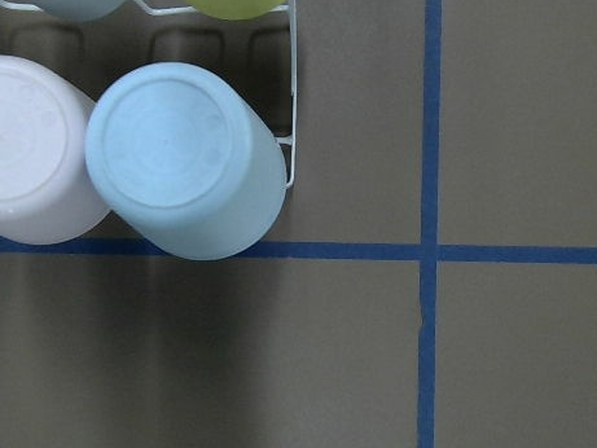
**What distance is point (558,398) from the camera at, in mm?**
358 mm

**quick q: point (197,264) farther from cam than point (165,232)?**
yes

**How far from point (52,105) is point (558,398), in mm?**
317 mm

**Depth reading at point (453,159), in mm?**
360 mm

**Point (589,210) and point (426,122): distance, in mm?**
109 mm

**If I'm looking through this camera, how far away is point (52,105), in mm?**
201 mm

